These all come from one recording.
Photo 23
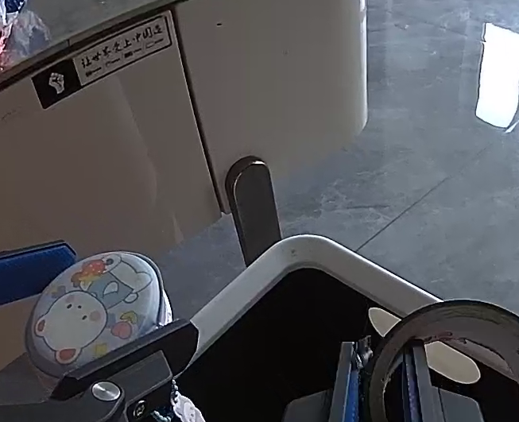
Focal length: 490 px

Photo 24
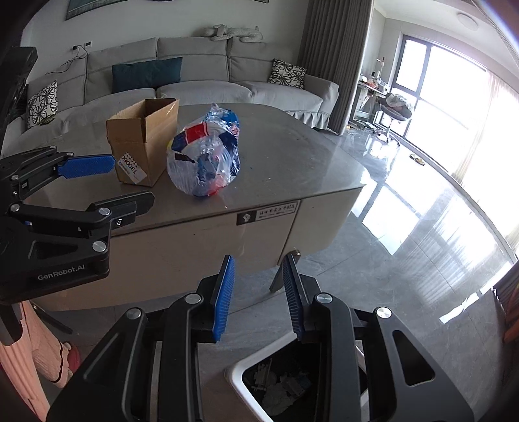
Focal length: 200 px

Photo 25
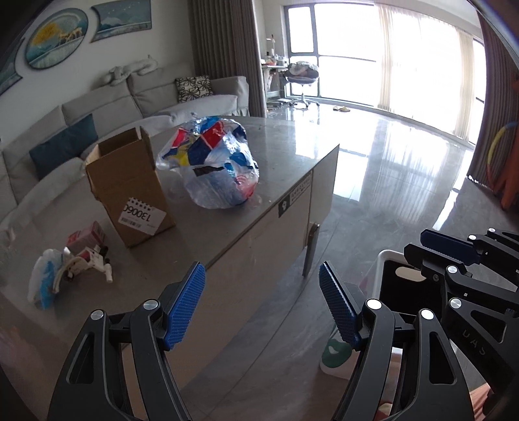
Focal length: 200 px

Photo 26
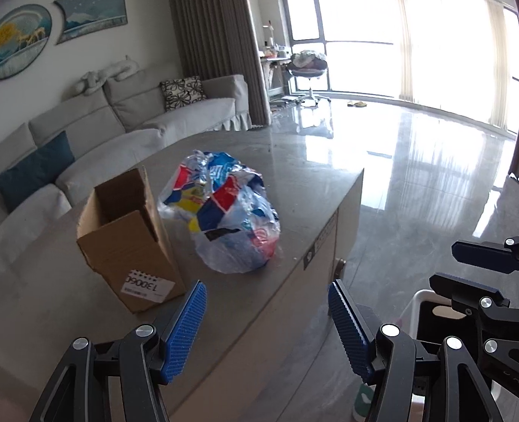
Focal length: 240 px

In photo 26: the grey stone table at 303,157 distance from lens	0.532 m
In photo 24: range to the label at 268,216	0.351 m
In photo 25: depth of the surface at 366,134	1.808 m
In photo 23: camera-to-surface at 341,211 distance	0.759 m
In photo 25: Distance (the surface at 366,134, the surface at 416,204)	1.269 m
